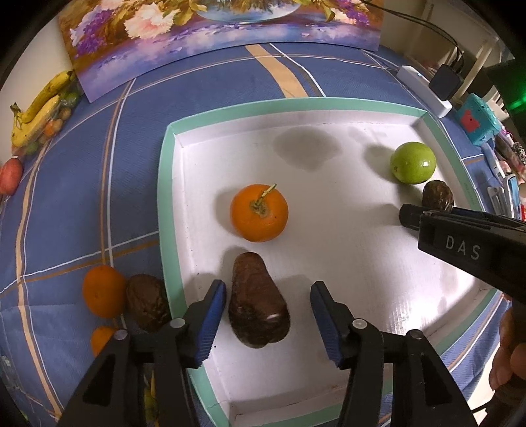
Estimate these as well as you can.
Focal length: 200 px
**Before the grasp: does the dark brown fruit seen at (258, 313) fit within a 6.7 cm grip aperture?**
Yes.

